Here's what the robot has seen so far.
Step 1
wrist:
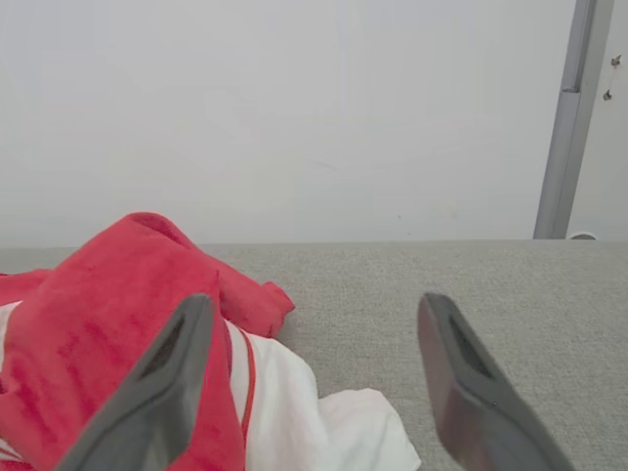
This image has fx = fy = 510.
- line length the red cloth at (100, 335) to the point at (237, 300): 3.2 inches
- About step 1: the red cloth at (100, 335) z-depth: 7.7 inches
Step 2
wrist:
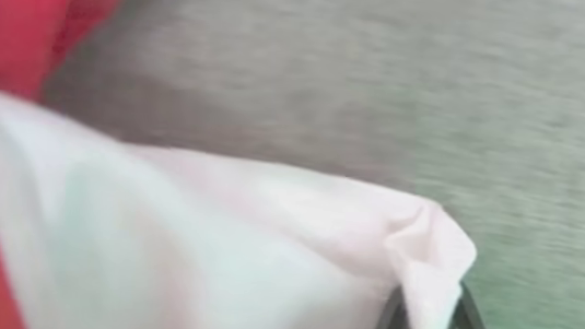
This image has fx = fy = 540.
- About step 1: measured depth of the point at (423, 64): 21.0 inches
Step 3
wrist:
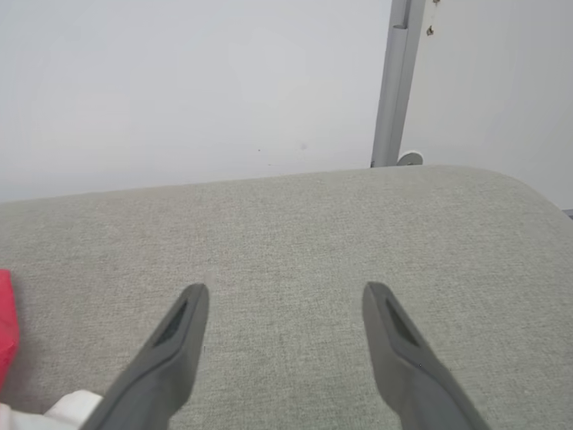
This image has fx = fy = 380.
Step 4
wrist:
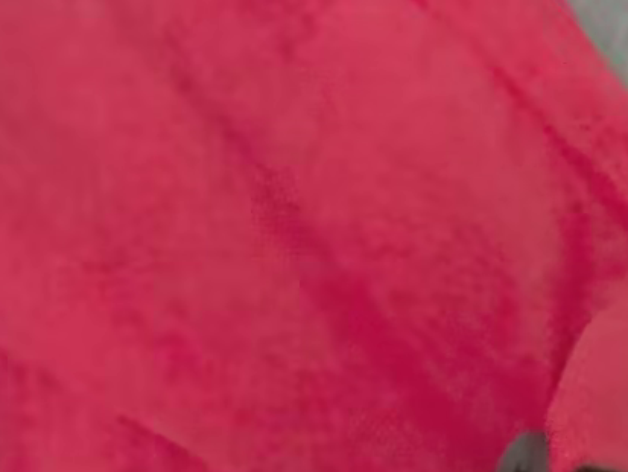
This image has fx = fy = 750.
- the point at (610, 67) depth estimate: 6.1 inches
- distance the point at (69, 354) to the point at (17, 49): 2.4 inches
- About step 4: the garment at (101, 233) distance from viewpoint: 6.5 inches
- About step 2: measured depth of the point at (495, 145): 4.4 inches
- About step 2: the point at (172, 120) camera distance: 4.8 inches
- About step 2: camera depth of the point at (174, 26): 5.0 inches
